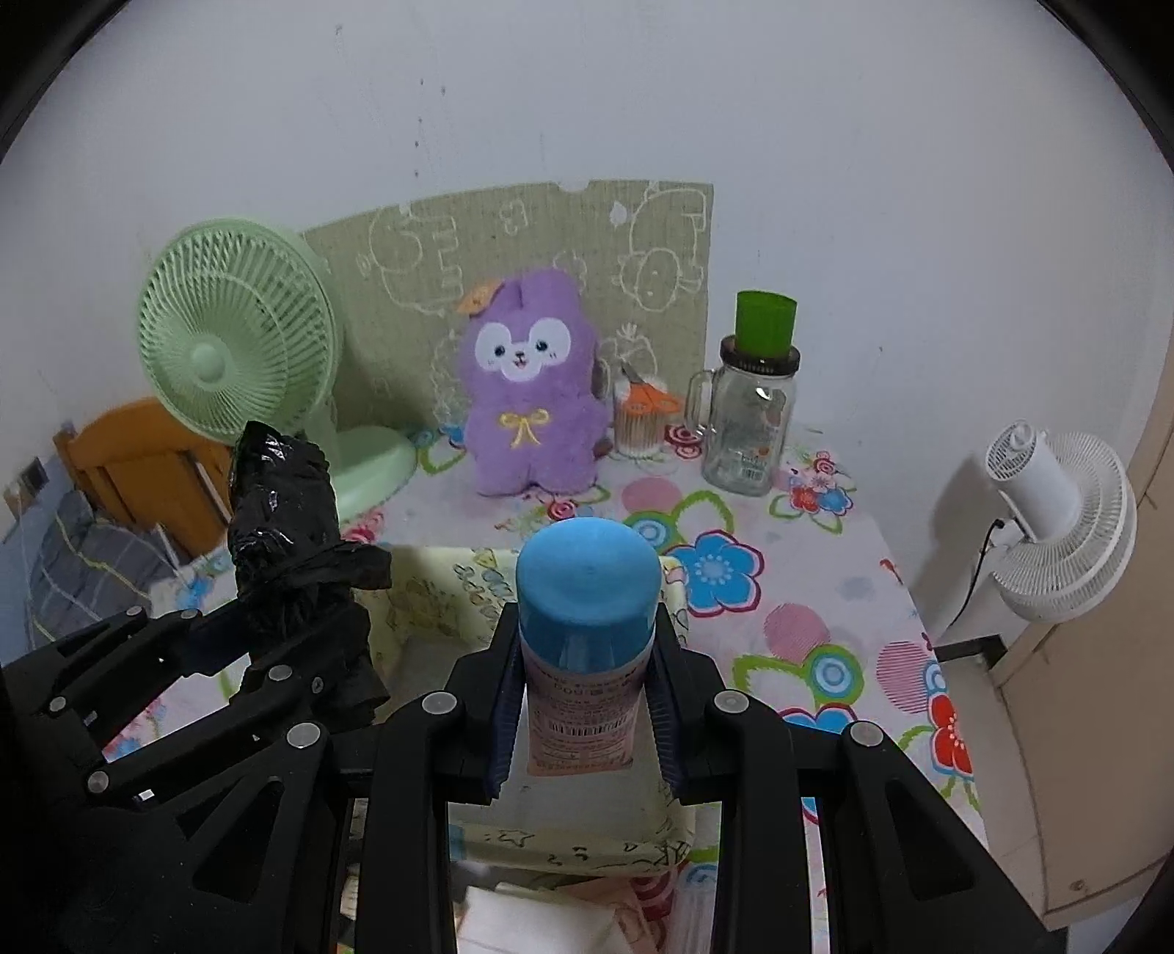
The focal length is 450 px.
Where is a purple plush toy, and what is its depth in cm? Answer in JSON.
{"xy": [524, 390], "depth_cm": 39.5}
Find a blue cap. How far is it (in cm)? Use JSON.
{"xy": [588, 624], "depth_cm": 7.4}
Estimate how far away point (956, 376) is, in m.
0.445
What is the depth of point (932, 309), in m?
0.398
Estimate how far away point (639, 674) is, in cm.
9.3
